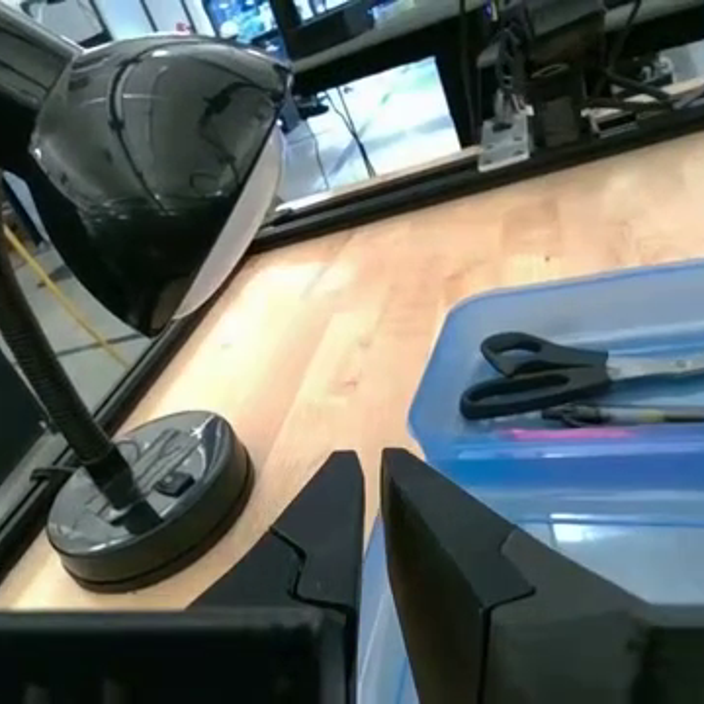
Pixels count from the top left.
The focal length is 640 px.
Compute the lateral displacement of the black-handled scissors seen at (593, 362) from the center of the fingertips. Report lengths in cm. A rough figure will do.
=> Right 15 centimetres.
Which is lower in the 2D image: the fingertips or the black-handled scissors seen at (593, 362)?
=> The fingertips.
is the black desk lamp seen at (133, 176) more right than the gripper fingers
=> No.
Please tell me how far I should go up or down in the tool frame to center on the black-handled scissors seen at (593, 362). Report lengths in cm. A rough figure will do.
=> Down 6 centimetres.
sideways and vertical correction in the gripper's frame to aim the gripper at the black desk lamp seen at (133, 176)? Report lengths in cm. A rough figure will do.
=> Left 8 centimetres / up 4 centimetres.
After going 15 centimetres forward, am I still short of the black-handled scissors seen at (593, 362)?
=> Yes.
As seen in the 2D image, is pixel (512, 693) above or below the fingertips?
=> Below.
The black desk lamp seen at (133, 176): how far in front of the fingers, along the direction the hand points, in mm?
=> 155 millimetres.
